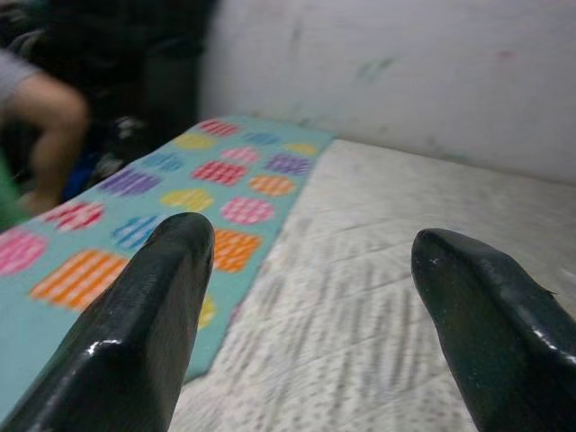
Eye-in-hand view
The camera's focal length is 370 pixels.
* **the spot at pixel <92, 267>-the spot at pixel <325, 166> closer to camera:** the spot at pixel <92, 267>
* **the spot at pixel <85, 280> to the spot at pixel <265, 345> straight line:** 0.327 meters
* **shallower of the spot at pixel <85, 280> and the spot at pixel <267, 167>:** the spot at pixel <85, 280>
* **the spot at pixel <265, 345> camera range:** 0.544 meters
* **the spot at pixel <395, 213> z-depth:** 0.965 meters
